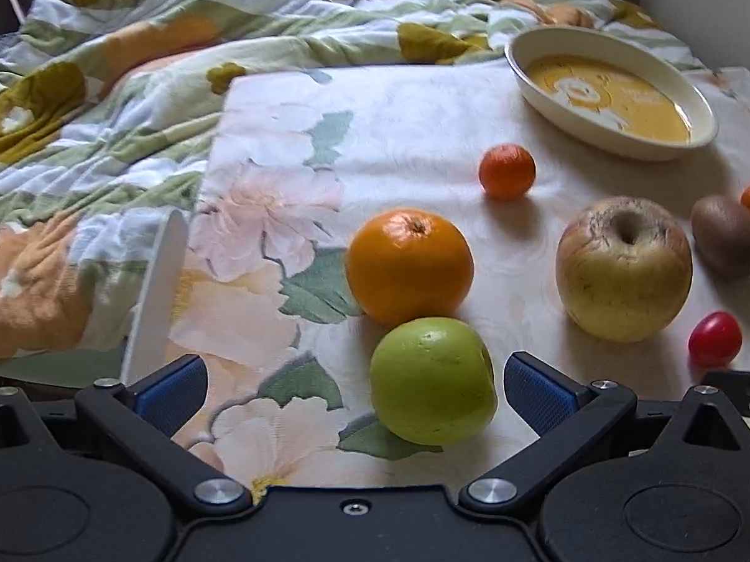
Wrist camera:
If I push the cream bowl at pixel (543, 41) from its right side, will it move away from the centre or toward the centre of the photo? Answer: Toward the centre
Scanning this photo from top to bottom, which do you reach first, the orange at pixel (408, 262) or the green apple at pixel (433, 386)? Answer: The orange
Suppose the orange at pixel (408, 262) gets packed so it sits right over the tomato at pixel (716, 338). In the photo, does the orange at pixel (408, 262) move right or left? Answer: Right
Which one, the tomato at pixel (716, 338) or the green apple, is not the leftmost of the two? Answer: The tomato
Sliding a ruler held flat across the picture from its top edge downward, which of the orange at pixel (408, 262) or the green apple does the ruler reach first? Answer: The orange
